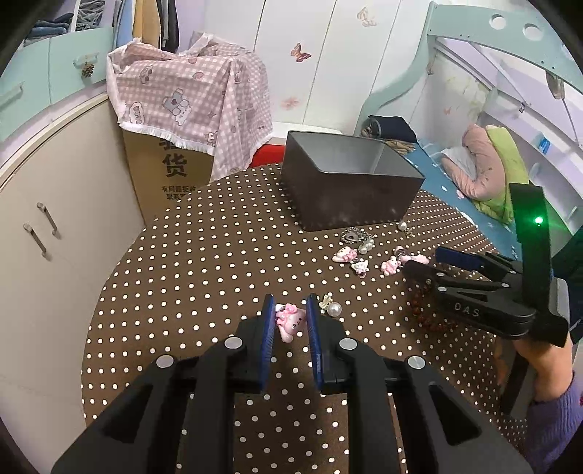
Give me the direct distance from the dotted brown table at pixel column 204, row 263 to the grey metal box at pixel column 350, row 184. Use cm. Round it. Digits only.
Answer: 14
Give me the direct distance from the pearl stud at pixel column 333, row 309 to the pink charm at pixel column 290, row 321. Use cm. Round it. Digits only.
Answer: 5
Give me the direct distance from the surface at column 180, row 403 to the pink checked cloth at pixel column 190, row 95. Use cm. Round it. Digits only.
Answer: 74
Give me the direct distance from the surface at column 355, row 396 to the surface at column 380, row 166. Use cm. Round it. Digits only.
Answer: 30
